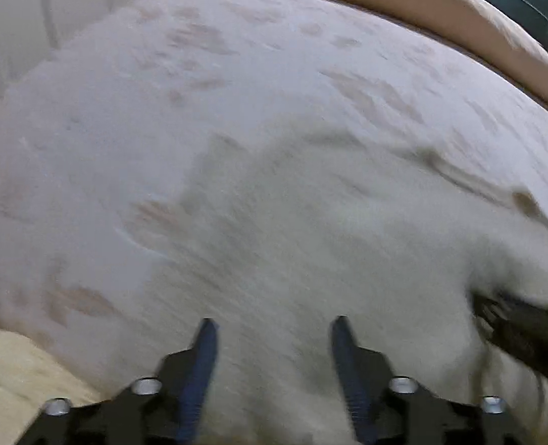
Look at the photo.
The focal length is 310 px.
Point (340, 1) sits 66.7 cm from the camera.
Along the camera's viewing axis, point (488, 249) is 23.9 cm out.
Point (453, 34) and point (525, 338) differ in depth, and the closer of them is point (525, 338).
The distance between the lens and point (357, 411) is 7.2 cm.
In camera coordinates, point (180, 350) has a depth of 16.8 cm.
